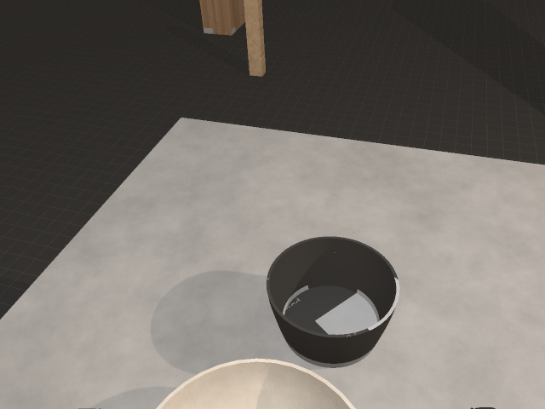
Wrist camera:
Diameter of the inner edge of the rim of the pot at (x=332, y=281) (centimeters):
11
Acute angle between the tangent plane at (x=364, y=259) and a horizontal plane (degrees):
81
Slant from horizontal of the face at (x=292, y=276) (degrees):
78
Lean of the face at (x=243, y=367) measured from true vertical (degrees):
17
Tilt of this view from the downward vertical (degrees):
50
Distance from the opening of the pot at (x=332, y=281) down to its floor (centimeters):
6
